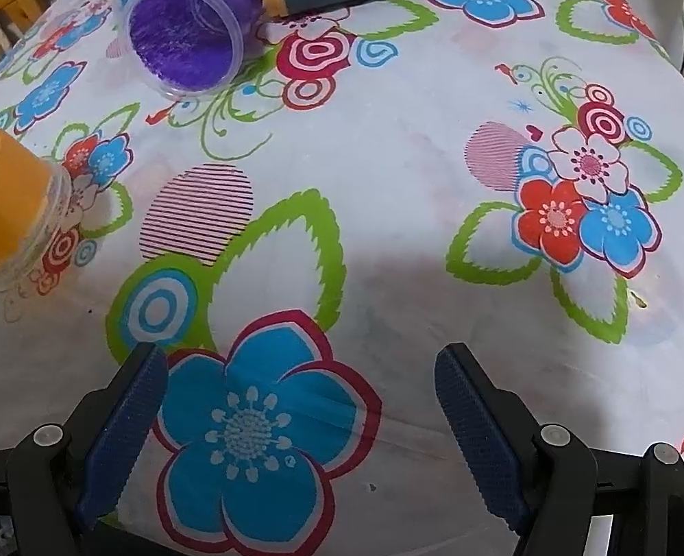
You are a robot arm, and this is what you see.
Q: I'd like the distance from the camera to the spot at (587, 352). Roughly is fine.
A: Depth: 13 centimetres.
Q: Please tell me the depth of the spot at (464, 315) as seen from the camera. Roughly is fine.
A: Approximately 15 centimetres.
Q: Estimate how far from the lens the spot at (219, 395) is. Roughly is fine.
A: 15 centimetres from the camera.
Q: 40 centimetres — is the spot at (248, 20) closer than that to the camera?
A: yes
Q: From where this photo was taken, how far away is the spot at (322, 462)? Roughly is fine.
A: Somewhere near 13 centimetres.
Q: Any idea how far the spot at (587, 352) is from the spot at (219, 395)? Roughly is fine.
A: Roughly 13 centimetres.
